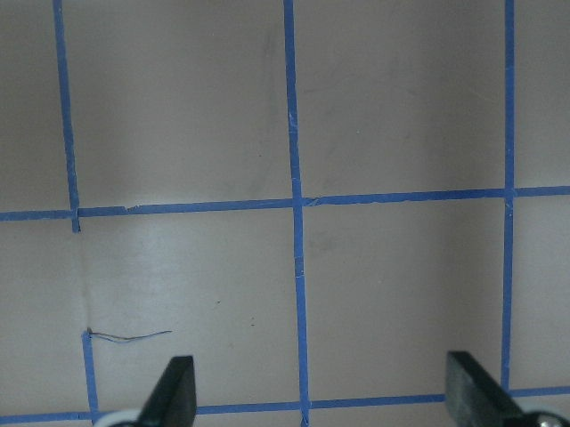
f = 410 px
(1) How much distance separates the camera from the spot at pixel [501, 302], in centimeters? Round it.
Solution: 48
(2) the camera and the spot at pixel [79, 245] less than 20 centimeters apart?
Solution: no
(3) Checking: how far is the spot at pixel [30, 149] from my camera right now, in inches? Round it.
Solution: 18
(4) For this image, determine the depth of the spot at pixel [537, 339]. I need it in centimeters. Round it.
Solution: 49
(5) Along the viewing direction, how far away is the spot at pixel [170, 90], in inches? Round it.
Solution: 18
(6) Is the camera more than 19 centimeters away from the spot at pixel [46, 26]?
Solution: yes
